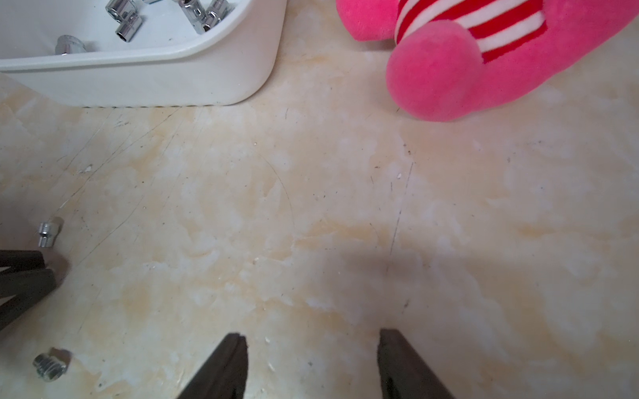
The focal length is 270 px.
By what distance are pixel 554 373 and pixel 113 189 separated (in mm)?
307

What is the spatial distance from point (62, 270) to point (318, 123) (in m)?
0.221

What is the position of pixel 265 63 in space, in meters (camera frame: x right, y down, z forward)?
(-0.040, -0.094, 0.196)

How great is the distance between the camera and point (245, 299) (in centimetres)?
16.7

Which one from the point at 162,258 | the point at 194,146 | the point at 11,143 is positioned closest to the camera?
the point at 162,258

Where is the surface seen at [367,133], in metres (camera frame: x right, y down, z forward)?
(0.034, -0.043, 0.191)

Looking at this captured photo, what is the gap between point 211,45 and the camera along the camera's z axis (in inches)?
5.93

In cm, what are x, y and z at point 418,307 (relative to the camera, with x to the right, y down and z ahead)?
(5.6, 5.7, 15.3)

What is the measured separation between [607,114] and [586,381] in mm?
144

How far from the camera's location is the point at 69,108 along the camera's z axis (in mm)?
247

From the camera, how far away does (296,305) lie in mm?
162

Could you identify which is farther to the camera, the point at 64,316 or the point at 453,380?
the point at 64,316

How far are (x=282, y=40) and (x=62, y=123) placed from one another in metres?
0.222

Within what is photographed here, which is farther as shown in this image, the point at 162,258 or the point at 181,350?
the point at 162,258

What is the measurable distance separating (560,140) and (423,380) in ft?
0.574

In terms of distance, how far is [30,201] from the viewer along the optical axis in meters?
0.218

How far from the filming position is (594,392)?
0.432 feet

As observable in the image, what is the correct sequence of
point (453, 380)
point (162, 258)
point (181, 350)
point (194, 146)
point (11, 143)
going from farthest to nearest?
point (11, 143) → point (194, 146) → point (162, 258) → point (181, 350) → point (453, 380)

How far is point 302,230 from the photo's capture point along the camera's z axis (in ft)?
0.578

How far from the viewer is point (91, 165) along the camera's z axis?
22.1 cm

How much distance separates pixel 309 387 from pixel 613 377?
0.148 meters

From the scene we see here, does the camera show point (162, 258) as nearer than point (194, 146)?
Yes

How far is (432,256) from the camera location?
160 millimetres
